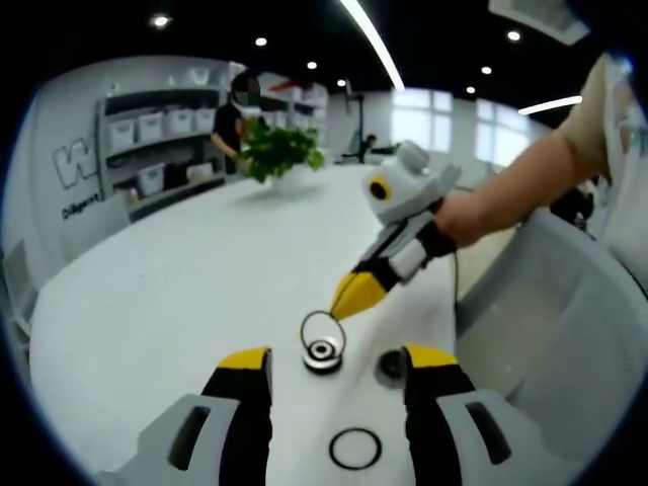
In this photo, of the spot at x=203, y=124 and the spot at x=389, y=253, the more distant one is the spot at x=203, y=124.
The spot at x=489, y=166 and the spot at x=392, y=160 are 208.2 inches apart.
From where the picture was taken, the spot at x=197, y=190 is about 91.0 inches away.
The spot at x=392, y=160 has a depth from the camera of 8.2 inches.
The spot at x=203, y=124 and the spot at x=389, y=253 are 96.1 inches apart.
Of the spot at x=489, y=166 and the spot at x=456, y=305, the more distant from the viewpoint is the spot at x=489, y=166.
